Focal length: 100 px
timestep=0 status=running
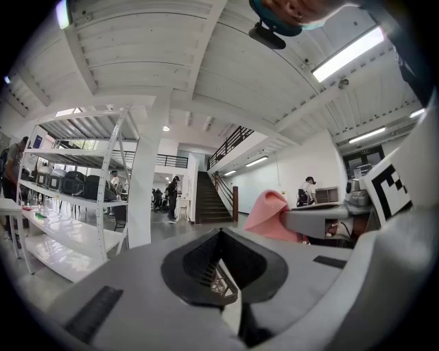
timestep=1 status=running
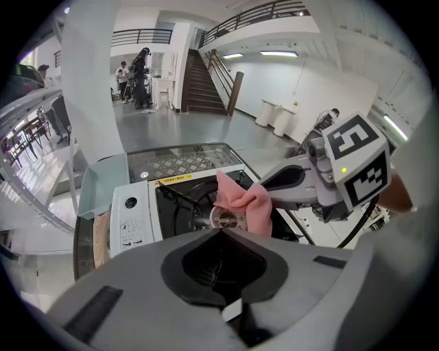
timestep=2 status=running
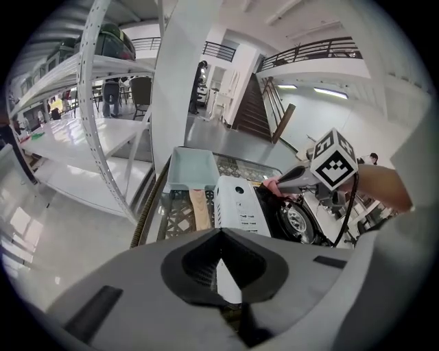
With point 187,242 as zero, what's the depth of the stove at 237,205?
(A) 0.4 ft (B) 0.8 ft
(A) 0.4 ft
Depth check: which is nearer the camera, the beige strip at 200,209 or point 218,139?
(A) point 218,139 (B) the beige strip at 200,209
(B) the beige strip at 200,209
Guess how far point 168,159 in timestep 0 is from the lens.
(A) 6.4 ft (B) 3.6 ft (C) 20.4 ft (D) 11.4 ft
(C) 20.4 ft
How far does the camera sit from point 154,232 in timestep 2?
0.6 ft
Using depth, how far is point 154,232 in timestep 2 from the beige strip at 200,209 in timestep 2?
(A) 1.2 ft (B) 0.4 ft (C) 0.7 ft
(B) 0.4 ft
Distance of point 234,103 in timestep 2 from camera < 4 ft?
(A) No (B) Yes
(A) No
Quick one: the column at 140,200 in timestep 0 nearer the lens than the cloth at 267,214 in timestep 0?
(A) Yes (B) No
(B) No
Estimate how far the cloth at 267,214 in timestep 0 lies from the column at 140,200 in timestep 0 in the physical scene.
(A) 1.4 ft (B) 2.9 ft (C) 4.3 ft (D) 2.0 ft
(C) 4.3 ft
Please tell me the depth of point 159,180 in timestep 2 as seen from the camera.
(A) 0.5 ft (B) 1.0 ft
(B) 1.0 ft
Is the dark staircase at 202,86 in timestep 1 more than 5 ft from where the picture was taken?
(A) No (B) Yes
(B) Yes
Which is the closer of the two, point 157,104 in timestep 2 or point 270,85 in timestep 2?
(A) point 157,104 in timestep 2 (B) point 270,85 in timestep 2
(A) point 157,104 in timestep 2
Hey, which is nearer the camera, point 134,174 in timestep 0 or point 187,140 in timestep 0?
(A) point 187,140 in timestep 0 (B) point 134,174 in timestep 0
(B) point 134,174 in timestep 0
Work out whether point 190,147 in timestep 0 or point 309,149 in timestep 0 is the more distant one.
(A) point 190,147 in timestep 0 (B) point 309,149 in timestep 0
(A) point 190,147 in timestep 0
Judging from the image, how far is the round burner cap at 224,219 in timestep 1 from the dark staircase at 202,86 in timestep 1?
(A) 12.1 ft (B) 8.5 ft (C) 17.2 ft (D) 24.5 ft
(A) 12.1 ft
